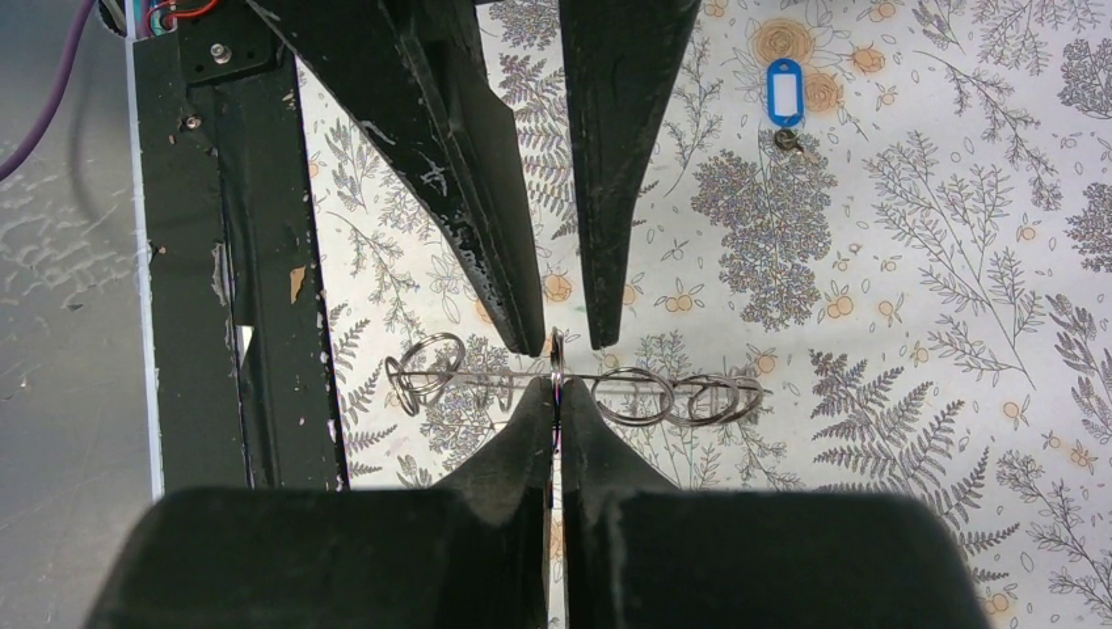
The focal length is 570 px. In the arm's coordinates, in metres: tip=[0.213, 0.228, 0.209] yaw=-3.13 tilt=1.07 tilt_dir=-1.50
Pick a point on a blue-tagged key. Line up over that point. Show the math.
Blue-tagged key: pixel (786, 72)
Going straight down, the gripper lands at: (597, 412)
Gap right in the picture ≈ 0.128 m
Gap up in the picture ≈ 0.218 m
Picture right, in the arm's axes = (cos(yaw), sin(yaw)) = (cos(-3.13), sin(-3.13)) = (-1.000, -0.012)
Picture up, in the arm's axes = (-sin(yaw), cos(yaw)) = (0.012, -1.000)
Move = gap right × picture right + gap up × picture up = 0.128 × (-1.000, -0.012) + 0.218 × (0.012, -1.000) = (-0.125, -0.220) m
Target = tip + move = (0.213, 0.228) + (-0.125, -0.220) = (0.088, 0.008) m
Length of the move = √((-0.125)² + (-0.220)²) = 0.253 m
Lined up before the move (within 0.02 m)? 0.253 ≥ 0.02, so no
